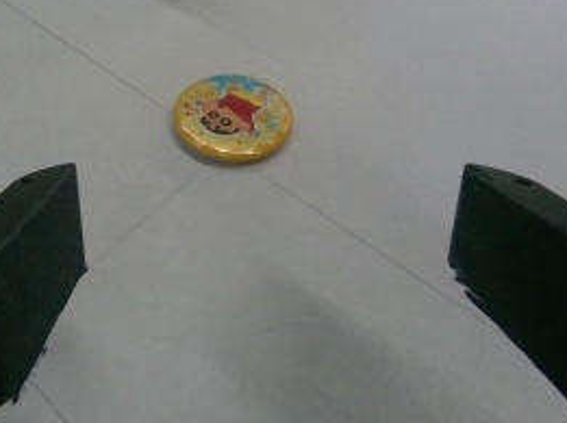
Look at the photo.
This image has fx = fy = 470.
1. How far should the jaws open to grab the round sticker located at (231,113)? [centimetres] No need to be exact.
4 cm
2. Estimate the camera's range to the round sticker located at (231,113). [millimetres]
Its depth is about 171 mm.
